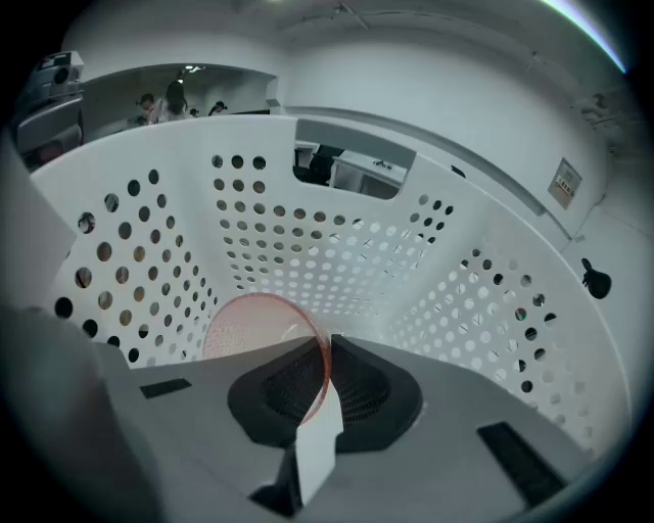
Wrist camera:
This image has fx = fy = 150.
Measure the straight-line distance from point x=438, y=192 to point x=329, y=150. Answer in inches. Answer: Estimated: 98.8in.
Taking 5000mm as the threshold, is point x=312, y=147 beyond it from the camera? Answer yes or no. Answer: No
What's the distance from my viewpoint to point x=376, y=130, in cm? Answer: 192.9cm or so.
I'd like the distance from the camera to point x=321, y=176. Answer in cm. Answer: It's 221.5cm away.
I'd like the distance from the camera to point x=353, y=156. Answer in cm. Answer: Looks like 228.3cm.
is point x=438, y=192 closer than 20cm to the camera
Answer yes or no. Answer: Yes
